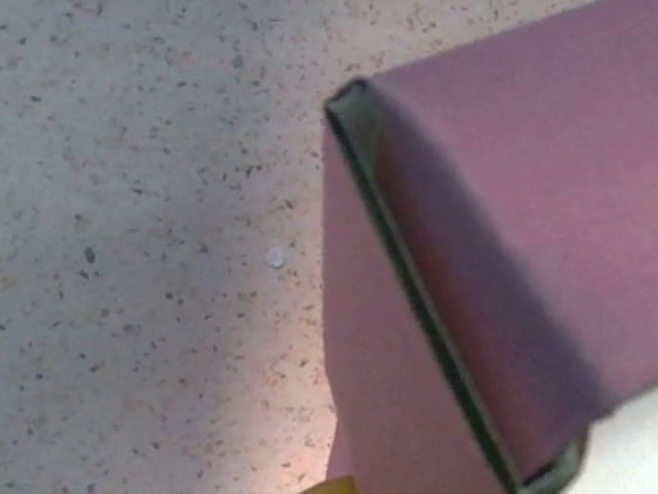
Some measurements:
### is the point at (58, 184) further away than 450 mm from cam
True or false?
false

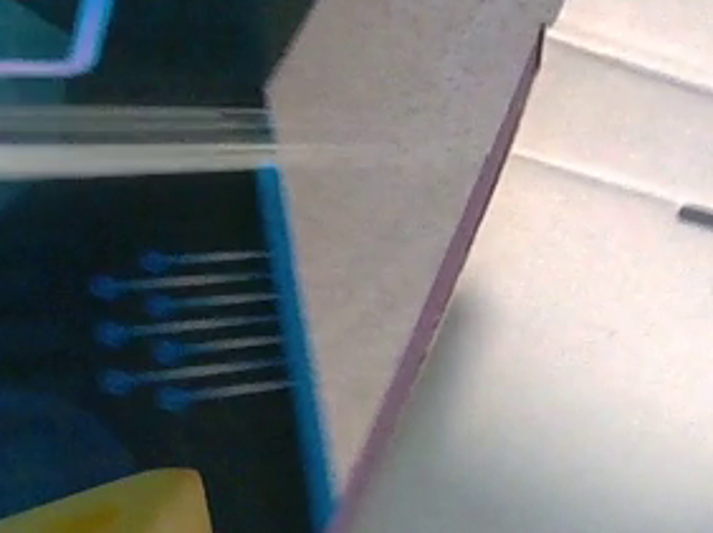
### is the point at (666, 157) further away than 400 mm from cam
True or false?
false

